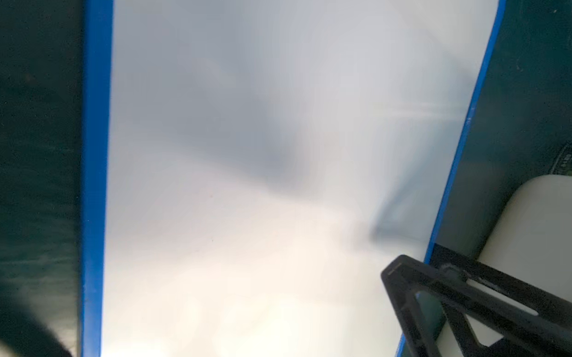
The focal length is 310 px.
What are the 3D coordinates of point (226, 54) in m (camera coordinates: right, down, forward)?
(-0.018, -0.034, 0.091)

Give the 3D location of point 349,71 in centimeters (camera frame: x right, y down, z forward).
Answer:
(2.3, -3.8, 12.7)

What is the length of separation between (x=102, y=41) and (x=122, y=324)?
0.256 feet

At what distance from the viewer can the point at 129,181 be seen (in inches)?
3.20

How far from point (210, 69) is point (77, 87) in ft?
0.118

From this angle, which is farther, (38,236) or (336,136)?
(336,136)

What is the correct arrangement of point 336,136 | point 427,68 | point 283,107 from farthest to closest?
1. point 427,68
2. point 336,136
3. point 283,107

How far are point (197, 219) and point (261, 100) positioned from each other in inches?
1.68

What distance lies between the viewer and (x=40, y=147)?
0.066 m

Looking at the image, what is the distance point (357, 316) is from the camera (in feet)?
0.601

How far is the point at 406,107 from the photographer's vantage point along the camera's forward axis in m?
0.159

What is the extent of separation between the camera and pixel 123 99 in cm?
7.6

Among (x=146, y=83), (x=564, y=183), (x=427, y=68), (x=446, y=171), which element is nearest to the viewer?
(x=146, y=83)

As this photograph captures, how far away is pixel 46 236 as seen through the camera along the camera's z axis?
0.232ft

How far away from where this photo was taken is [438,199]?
0.690ft

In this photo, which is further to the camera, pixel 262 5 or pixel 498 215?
pixel 498 215

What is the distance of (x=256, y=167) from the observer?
0.110 metres

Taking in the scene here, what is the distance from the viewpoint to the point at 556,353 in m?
0.129

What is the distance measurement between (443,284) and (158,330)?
0.407 feet

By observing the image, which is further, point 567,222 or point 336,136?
point 567,222

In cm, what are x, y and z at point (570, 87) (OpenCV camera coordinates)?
(23.9, -7.3, 32.0)

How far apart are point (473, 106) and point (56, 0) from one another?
0.215 meters
